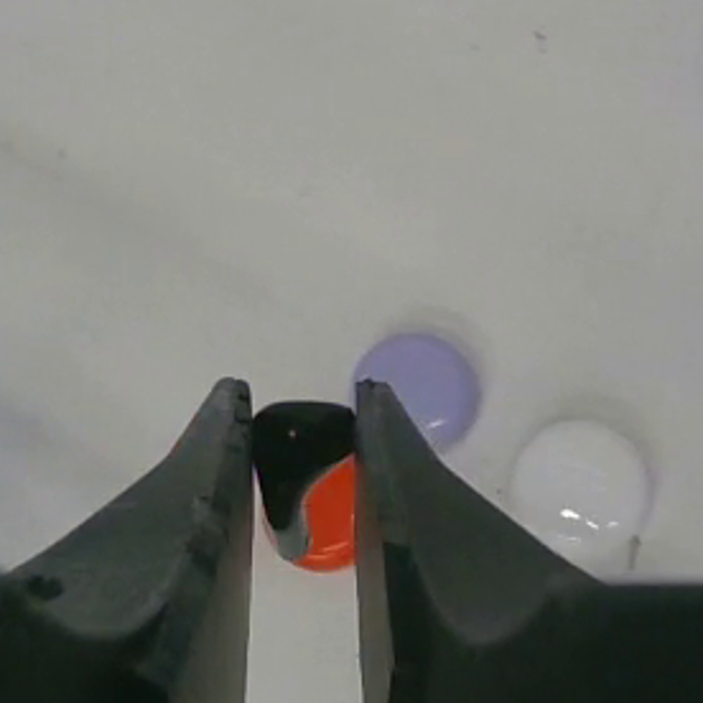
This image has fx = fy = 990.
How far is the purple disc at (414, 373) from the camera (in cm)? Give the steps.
Real size ≈ 4.6 cm
Endpoints: (379, 345), (473, 420)
Size in pixels = sqrt((473 - 379)^2 + (420 - 345)^2) = 120 px
Depth = focal length * real size / size in pixels = 990 * 4.6 / 120 = 38.0 cm
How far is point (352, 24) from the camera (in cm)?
46.3
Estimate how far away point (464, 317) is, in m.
0.400
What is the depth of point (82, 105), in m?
0.499
